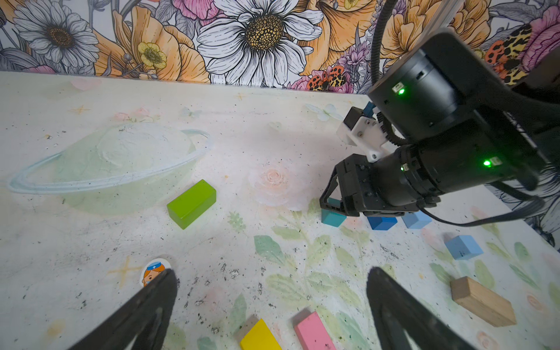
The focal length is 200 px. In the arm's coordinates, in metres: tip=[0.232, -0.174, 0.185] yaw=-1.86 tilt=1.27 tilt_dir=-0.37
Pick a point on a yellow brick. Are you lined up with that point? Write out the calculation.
Yellow brick: pixel (260, 336)
Where the gripper would land if lowered vertically: (235, 338)
Offset right in the image ~ 0.025 m
Offset up in the image ~ 0.001 m
Image right, in the arm's axes = (cos(yaw), sin(yaw)) = (cos(-1.86), sin(-1.86)) = (-0.285, -0.958)
Image up, in the arm's axes = (-sin(yaw), cos(yaw)) = (0.958, -0.285)
Move = offset right * image right + offset up * image up = 0.025 * (-0.285, -0.958) + 0.001 * (0.958, -0.285) = (-0.006, -0.024) m
Goal = tip + move = (0.232, -0.174) + (-0.006, -0.024) = (0.226, -0.198) m
Distance to move = sqrt((-0.006)**2 + (-0.024)**2) = 0.025 m
Lined up (within 0.02 m)? 0.025 >= 0.02, so no
